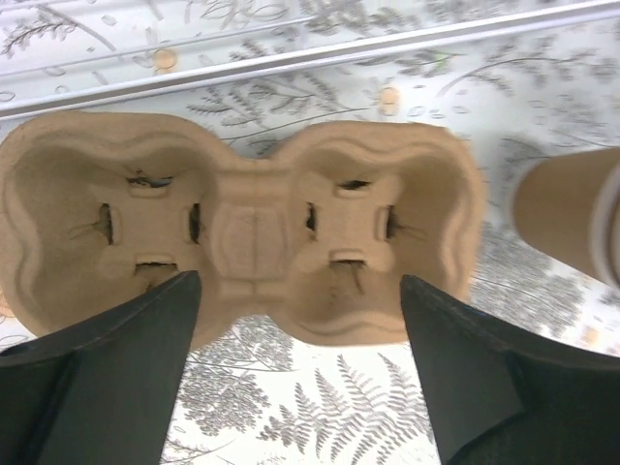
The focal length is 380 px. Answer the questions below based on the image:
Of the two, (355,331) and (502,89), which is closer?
(355,331)

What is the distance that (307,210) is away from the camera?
0.20 metres

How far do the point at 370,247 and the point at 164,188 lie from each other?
11.6cm

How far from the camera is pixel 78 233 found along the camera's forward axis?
17.9 centimetres

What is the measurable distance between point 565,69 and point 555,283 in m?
0.15

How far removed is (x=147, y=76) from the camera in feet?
0.73

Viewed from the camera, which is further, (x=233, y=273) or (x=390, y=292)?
(x=390, y=292)

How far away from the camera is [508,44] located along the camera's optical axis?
0.25 metres

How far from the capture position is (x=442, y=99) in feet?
0.81

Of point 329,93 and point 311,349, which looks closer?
point 329,93

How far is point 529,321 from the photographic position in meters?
0.29

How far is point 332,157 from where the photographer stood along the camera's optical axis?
171 millimetres

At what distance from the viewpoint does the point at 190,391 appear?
0.27m

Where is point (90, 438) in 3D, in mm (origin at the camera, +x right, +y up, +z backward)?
(-42, -40, -75)

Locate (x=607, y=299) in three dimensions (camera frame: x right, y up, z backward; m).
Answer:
(0.241, -0.050, -0.296)

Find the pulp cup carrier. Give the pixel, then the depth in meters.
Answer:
[242,232], 0.163 meters

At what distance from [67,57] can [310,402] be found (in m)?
0.27

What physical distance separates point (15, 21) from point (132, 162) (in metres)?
0.14
